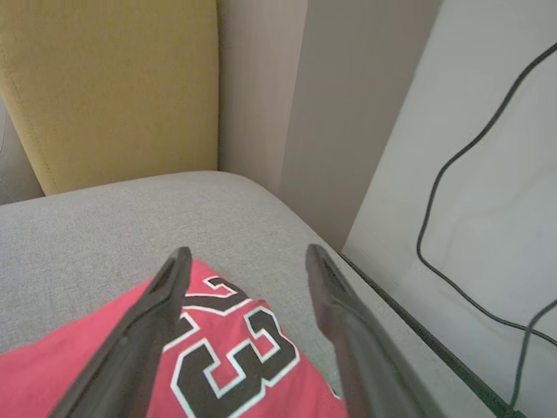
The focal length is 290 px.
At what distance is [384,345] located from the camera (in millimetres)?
67

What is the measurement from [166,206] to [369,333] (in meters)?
0.280

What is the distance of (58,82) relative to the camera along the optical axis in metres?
0.335

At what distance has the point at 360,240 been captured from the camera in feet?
2.123

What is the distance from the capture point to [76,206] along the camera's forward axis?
282 mm

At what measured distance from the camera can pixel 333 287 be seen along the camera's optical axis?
0.087 metres

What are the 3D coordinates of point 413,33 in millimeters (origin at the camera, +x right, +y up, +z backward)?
(186, 242, -431)

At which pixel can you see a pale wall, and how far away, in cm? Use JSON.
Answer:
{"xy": [511, 146], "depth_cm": 40.9}

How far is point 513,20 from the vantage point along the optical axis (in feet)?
1.257

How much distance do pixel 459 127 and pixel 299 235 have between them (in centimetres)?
32.0

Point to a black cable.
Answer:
[443,169]

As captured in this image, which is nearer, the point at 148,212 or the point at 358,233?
the point at 148,212

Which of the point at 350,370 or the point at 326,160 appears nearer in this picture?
the point at 350,370

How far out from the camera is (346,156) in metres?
0.499

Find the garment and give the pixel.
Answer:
(232,360)

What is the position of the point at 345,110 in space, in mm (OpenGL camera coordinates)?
(95, 141, -437)

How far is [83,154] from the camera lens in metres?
0.395

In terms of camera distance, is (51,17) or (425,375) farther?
(51,17)

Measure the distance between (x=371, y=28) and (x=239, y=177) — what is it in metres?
0.247

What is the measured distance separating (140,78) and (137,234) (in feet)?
0.805
